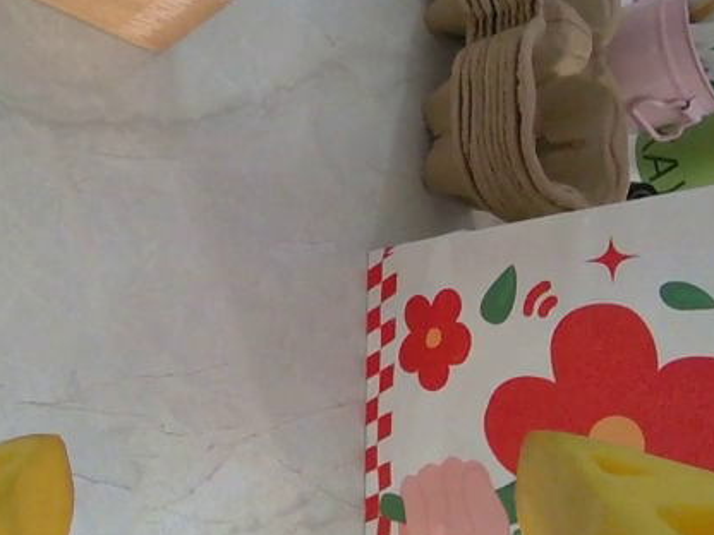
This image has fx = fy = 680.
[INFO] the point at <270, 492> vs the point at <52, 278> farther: point at <270, 492>
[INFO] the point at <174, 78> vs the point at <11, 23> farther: point at <174, 78>
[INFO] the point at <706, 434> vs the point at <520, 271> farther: point at <520, 271>
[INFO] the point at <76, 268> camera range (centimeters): 24.8
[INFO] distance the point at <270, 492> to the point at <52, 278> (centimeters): 13.4
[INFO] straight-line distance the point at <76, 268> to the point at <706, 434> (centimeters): 22.7
